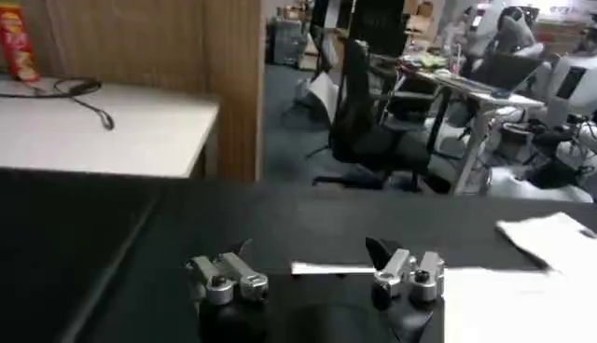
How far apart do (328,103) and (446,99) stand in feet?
4.10

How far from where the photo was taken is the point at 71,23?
3.463 ft

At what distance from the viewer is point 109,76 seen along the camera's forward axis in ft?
3.79

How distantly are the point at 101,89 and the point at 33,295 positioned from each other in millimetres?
867

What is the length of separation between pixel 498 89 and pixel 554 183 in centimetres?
77.1

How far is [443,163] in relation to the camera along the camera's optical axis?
2.68 meters

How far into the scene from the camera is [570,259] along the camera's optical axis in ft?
1.51

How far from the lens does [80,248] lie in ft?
1.27

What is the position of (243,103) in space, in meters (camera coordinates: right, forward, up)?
(-0.171, 1.005, 0.221)

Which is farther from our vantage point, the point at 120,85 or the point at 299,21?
the point at 299,21

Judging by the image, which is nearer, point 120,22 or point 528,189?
point 120,22

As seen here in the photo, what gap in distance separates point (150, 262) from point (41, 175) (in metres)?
0.30

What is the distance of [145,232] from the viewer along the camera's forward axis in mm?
424

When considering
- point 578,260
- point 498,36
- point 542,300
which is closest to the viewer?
point 542,300

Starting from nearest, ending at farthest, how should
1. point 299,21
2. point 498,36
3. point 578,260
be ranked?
1. point 578,260
2. point 498,36
3. point 299,21

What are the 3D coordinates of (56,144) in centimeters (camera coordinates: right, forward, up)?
(-49.8, 63.3, 5.5)

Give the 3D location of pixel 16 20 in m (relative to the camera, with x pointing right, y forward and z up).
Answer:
(-0.811, 0.891, 0.439)

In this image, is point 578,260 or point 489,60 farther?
point 489,60

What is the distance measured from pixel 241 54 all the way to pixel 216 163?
0.44 metres

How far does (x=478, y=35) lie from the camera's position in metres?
2.54

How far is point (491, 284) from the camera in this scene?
40.0 cm

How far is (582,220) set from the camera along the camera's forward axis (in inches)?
22.09

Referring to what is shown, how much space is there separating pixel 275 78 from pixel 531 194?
4.05 meters
